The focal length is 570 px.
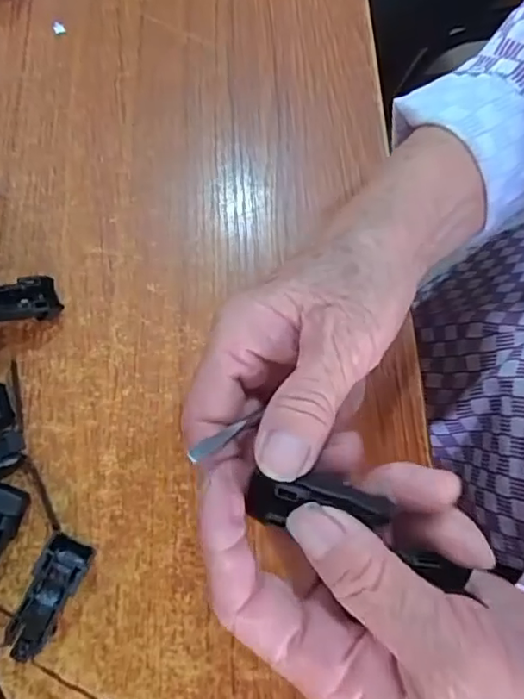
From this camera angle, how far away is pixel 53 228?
314mm

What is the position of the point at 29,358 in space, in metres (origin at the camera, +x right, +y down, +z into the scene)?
(-0.122, 0.004, 0.293)

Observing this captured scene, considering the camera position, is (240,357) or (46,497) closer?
(240,357)

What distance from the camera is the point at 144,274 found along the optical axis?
1.018 feet

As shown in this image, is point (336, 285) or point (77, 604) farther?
point (77, 604)

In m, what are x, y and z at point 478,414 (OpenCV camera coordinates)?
(0.125, 0.036, 0.350)

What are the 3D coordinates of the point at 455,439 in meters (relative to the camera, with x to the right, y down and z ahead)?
(0.118, 0.054, 0.371)

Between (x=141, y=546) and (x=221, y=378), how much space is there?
107 millimetres

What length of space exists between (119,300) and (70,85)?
15.4cm

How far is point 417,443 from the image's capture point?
0.962ft

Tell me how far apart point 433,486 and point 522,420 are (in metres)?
0.137

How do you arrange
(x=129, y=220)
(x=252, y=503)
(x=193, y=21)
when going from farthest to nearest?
(x=193, y=21)
(x=129, y=220)
(x=252, y=503)

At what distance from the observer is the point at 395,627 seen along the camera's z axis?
0.173 meters

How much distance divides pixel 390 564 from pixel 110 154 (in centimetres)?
26.8

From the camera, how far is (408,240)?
0.227 metres

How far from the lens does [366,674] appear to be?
0.596 ft

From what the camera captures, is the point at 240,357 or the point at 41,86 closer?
the point at 240,357

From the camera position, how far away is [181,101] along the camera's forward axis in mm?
349

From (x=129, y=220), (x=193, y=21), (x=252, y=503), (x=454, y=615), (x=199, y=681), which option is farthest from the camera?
(x=193, y=21)

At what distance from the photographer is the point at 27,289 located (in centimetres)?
28.5

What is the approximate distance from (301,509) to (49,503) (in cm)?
13.9

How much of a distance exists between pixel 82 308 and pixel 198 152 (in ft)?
0.390

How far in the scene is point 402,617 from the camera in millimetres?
172
